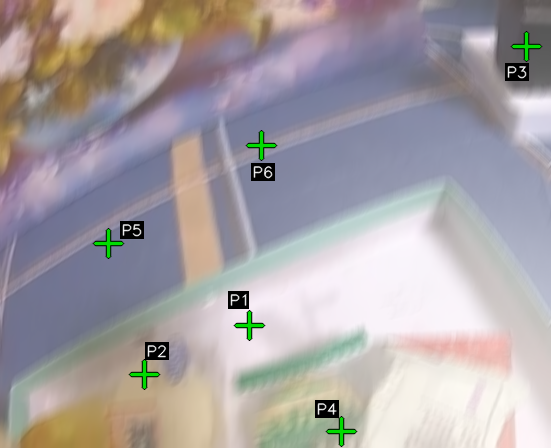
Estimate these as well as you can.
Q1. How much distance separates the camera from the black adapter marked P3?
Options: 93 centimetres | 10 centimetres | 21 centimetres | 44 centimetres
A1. 21 centimetres

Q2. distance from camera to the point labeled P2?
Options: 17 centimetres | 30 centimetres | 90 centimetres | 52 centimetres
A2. 17 centimetres

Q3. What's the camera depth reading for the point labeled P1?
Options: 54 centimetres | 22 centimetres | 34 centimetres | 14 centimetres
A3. 22 centimetres

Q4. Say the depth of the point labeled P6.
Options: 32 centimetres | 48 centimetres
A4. 32 centimetres

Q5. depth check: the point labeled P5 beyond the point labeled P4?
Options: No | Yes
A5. Yes

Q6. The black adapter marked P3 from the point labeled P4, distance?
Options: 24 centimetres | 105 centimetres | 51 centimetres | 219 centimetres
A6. 24 centimetres

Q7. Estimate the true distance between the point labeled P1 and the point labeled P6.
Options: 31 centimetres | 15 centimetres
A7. 15 centimetres

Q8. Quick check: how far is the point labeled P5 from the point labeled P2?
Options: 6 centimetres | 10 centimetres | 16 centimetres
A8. 16 centimetres

